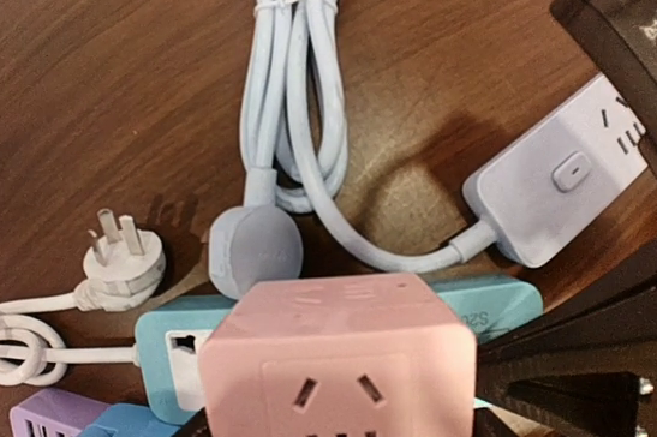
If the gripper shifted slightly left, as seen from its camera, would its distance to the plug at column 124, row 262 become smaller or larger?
smaller
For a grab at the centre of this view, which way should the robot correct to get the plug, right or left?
left
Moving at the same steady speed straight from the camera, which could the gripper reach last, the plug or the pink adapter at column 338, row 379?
the plug
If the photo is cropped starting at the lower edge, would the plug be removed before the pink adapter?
no
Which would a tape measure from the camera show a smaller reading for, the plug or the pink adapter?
the pink adapter
